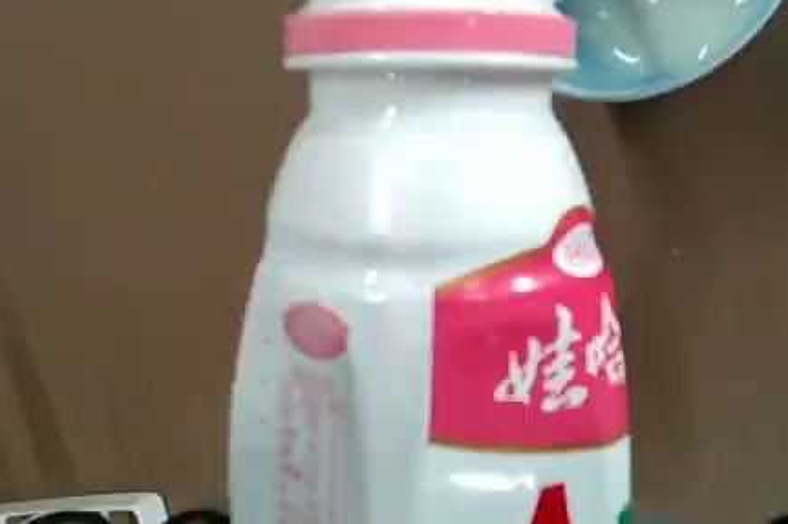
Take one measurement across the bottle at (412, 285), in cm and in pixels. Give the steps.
Real size ≈ 4.8 cm
Edge pixels: (253, 285), (611, 285)
Size in pixels = 611 − 253 = 358 px
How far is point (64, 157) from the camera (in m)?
0.325
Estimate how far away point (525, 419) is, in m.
0.086
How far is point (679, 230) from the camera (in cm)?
22.8
